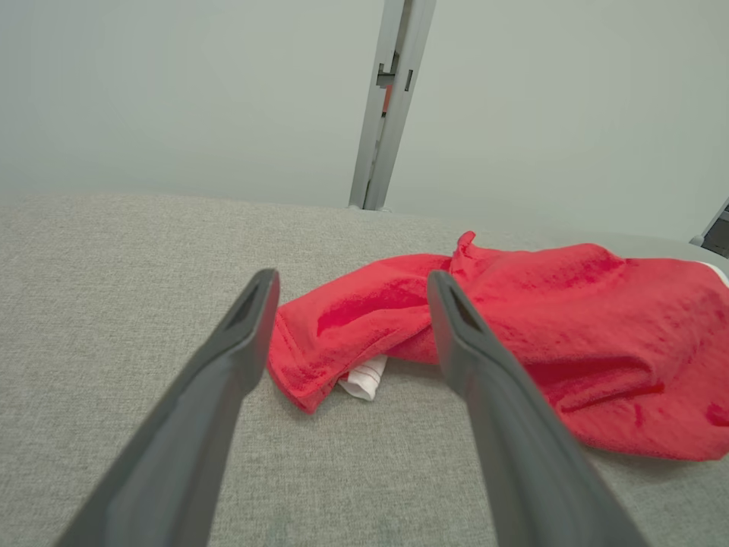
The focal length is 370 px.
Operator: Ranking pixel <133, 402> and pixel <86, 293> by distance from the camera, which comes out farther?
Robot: pixel <86, 293>
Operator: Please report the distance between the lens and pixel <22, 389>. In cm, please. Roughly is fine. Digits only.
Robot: 18
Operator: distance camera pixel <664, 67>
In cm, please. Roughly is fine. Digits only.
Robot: 72
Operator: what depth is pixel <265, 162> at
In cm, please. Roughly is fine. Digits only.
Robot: 65
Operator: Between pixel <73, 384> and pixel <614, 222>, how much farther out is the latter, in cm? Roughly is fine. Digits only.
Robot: 75
